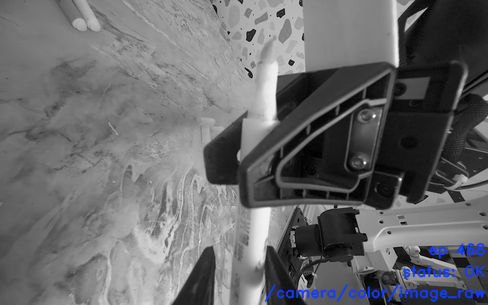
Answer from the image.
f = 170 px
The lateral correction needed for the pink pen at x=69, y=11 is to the left.
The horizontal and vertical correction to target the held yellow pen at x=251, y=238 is 0.5 cm right and 2.5 cm up.
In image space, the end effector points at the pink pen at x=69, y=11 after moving up.
